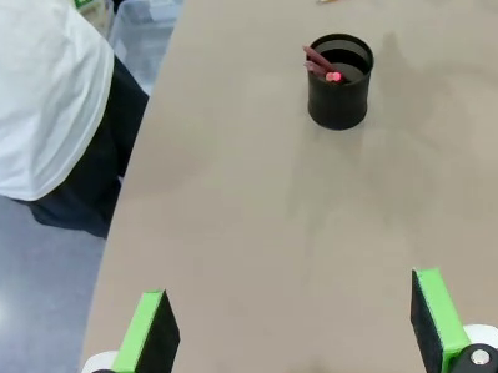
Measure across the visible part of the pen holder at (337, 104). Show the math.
Physical size ~ 12.5 cm
Opposite edges: (332, 129), (345, 34)
Size in the image = sqrt((345 - 332)**2 + (129 - 34)**2) = 96 px
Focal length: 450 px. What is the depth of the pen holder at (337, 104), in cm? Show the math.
Depth = focal length * physical size / size in the image = 450 * 12.5 / 96 = 58.6 cm
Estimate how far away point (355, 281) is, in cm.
50.6
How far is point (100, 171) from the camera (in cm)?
82.9
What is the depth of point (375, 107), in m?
0.612
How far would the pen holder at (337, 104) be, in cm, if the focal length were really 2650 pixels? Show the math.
Depth = focal length * physical size / size in the image = 2650 * 12.5 / 96 = 345.1 cm
